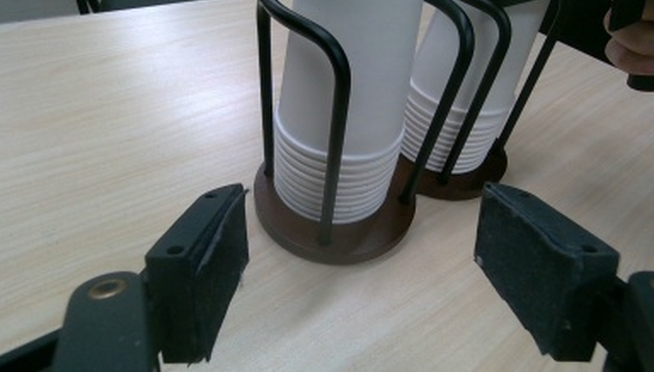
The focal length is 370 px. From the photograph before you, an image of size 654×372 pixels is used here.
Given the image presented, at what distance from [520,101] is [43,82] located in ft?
1.253

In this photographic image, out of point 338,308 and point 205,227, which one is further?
point 338,308

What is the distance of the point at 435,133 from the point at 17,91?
1.079 ft

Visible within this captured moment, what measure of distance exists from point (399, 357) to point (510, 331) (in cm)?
6.5

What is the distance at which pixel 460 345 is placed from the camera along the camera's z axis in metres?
0.192

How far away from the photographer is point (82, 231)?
0.703 feet

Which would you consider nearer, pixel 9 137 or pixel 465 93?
pixel 465 93

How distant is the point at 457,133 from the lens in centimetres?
24.1

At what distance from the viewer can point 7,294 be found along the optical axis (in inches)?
7.27

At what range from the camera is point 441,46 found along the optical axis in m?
0.225

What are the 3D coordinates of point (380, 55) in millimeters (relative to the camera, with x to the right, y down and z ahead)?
(23, -55, 157)

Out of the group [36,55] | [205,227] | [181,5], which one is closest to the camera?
[205,227]

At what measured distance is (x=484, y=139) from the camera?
0.821 ft

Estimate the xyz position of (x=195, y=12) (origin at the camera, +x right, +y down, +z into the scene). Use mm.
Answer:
(-159, -208, 441)

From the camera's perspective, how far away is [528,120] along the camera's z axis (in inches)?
13.86

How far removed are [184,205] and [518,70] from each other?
22.4 cm

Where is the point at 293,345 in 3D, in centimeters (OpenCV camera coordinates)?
(-1.7, 7.9, 18.3)

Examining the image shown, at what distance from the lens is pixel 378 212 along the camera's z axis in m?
0.233

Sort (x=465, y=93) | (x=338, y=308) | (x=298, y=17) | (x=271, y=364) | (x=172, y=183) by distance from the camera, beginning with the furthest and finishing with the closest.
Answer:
(x=172, y=183)
(x=465, y=93)
(x=338, y=308)
(x=271, y=364)
(x=298, y=17)

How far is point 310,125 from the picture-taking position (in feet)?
0.592

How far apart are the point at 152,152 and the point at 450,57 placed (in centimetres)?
21.2

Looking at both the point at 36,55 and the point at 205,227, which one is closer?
the point at 205,227

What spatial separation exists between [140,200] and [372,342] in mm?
165
